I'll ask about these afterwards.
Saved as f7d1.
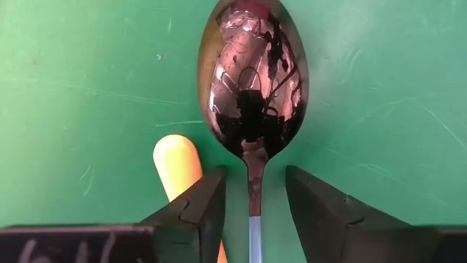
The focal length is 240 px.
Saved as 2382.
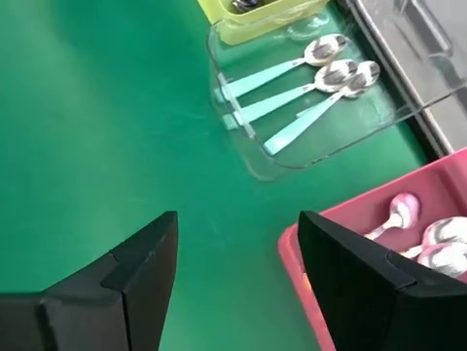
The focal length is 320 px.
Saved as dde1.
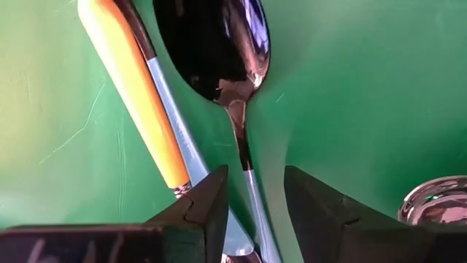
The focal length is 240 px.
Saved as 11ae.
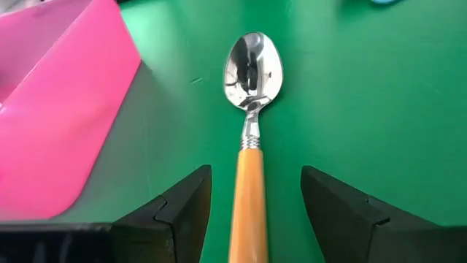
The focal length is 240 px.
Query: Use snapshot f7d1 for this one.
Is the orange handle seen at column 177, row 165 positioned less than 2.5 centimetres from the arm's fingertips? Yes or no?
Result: No
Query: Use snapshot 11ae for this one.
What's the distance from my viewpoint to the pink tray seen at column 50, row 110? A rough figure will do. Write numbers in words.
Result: Fourteen centimetres
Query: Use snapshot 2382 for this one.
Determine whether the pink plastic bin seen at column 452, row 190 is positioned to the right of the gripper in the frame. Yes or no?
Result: Yes
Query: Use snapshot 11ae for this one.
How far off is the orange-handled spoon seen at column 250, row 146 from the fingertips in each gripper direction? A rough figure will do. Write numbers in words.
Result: Left zero centimetres, up one centimetre and forward two centimetres
